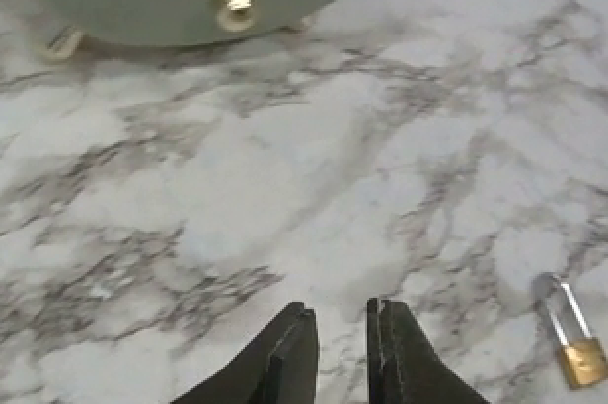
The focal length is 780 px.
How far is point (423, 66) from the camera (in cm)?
53.5
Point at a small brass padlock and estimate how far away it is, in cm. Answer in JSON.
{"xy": [583, 359], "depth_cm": 45.7}
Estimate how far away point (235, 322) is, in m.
0.381
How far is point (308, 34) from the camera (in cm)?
49.9
